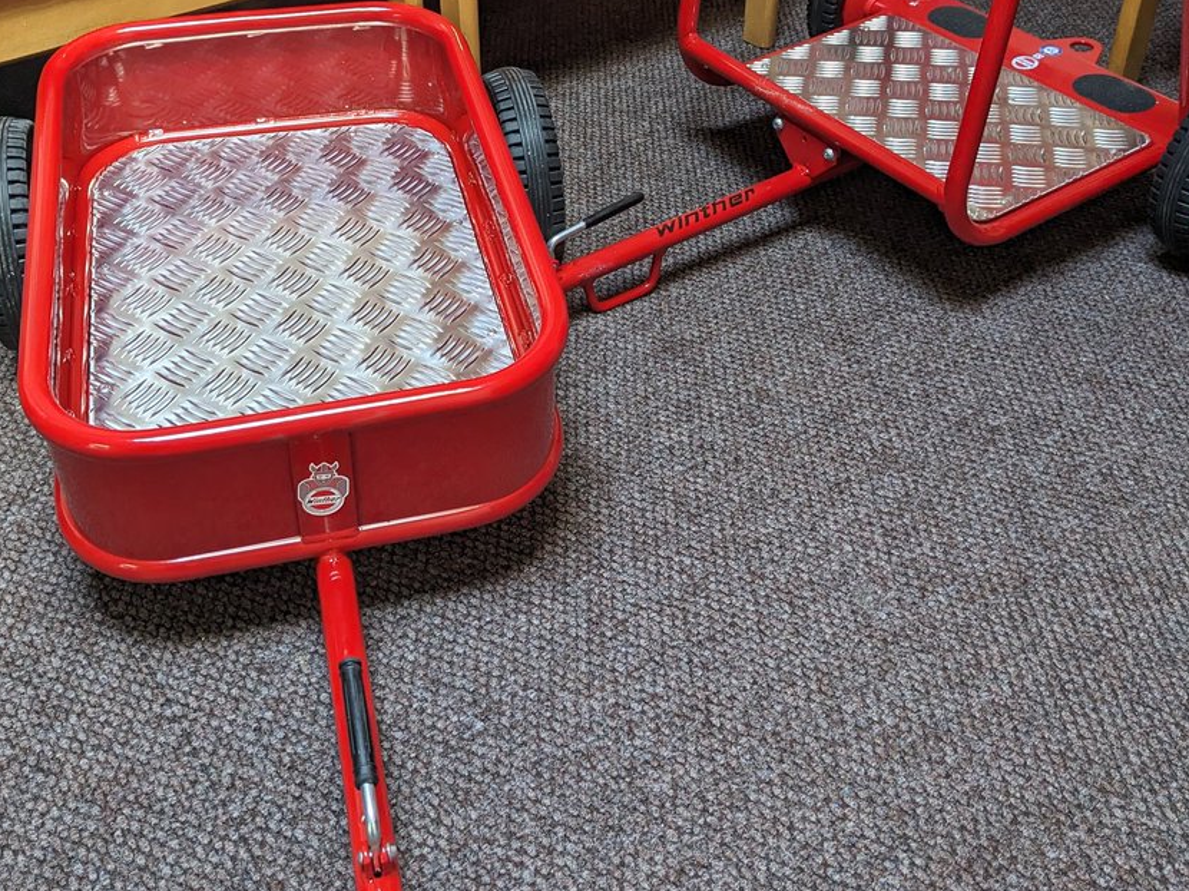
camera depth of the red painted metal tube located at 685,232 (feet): 5.8
